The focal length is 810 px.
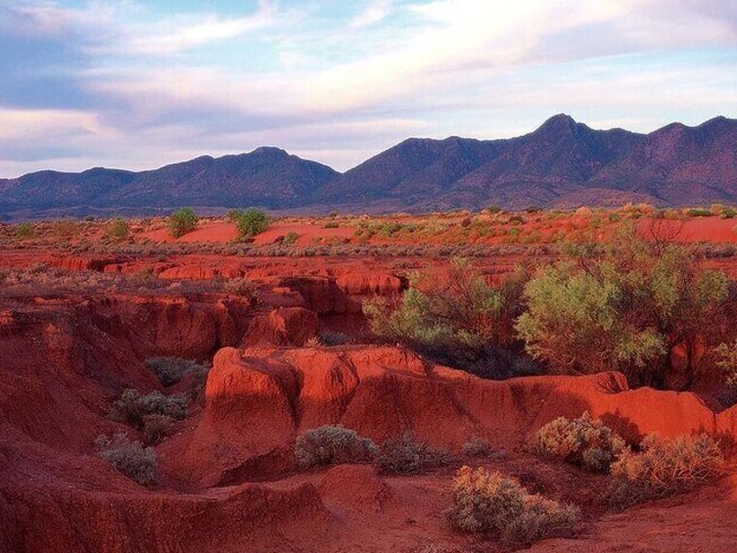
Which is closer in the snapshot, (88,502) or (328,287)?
(88,502)

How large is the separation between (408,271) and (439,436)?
15686mm

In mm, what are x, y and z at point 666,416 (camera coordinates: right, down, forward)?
(4660, 2192, 12610)

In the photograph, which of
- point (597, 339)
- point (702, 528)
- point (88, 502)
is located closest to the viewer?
point (88, 502)

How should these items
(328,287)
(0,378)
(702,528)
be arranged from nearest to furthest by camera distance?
1. (702,528)
2. (0,378)
3. (328,287)

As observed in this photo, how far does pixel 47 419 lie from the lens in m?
13.1

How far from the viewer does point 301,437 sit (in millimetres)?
12491

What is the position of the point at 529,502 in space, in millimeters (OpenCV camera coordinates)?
(1868, 2630, 9378)

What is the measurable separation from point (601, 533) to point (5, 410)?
8.74 meters

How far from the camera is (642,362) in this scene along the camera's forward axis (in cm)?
1609

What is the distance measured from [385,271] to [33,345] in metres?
18.2

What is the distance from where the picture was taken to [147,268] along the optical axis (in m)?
34.5

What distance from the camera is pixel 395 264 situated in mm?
36430

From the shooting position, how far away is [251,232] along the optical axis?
64.8 metres

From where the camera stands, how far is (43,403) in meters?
13.4

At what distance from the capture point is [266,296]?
25.9 m

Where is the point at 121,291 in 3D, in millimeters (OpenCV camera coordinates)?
(-7275, 434, 23862)

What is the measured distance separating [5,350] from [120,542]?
852 cm

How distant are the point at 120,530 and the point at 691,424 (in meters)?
8.70

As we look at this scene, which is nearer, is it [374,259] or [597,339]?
[597,339]

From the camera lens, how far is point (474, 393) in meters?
13.9

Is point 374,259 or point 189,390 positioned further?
point 374,259

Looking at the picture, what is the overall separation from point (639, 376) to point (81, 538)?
12.8 m
